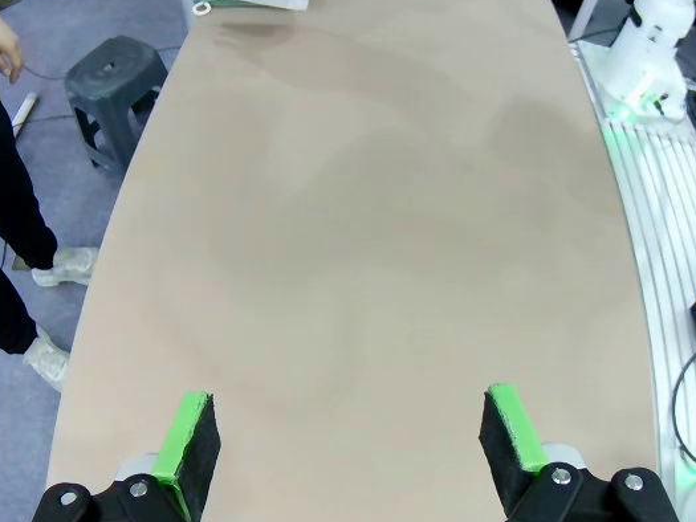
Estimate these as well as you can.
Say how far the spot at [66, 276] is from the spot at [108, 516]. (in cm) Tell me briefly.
153.1 centimeters or so.
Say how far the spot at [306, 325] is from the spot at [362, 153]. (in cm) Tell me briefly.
21.4 centimeters or so.
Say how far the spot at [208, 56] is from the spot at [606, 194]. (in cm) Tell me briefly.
56.1 centimeters or so.
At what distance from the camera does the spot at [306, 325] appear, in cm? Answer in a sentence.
It's roughly 44.5 centimeters from the lens.
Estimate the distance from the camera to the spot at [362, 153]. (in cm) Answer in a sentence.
It's 54.1 centimeters away.
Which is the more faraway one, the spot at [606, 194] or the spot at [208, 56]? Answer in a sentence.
I'd go with the spot at [208, 56].
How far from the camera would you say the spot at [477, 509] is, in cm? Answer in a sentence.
The camera is 37.1 centimeters from the spot at [477, 509].
